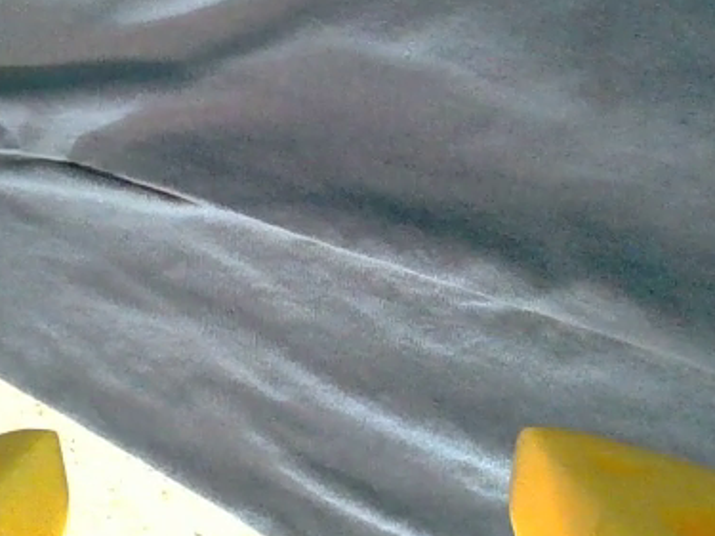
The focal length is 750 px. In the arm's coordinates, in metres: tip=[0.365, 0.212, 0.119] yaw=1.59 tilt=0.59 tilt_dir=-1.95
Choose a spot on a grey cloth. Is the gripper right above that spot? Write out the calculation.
Grey cloth: at (346, 111)
Spot straight below the gripper: (516, 234)
Gap right in the image ≈ -0.047 m
Gap up in the image ≈ 0.027 m
Image right, in the arm's axes = (cos(yaw), sin(yaw)) = (cos(1.59), sin(1.59)) = (-0.019, 1.000)
Image up, in the arm's axes = (-sin(yaw), cos(yaw)) = (-1.000, -0.019)
Move = gap right * image right + gap up * image up = -0.047 * (-0.019, 1.000) + 0.027 * (-1.000, -0.019) = (-0.026, -0.048) m
Target = tip + move = (0.365, 0.212) + (-0.026, -0.048) = (0.339, 0.164) m
Length of the move = sqrt((-0.026)^2 + (-0.048)^2) = 0.055 m
Lined up (within 0.02 m)? 0.055 >= 0.02, so no
